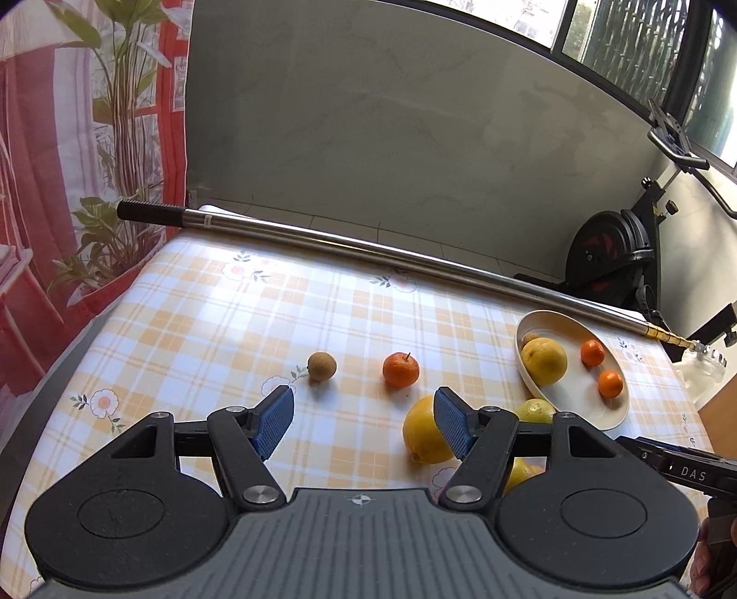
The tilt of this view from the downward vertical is 50 deg.
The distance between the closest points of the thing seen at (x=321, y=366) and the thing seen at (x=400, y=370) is 4.6cm.
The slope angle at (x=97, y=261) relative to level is 87 deg.
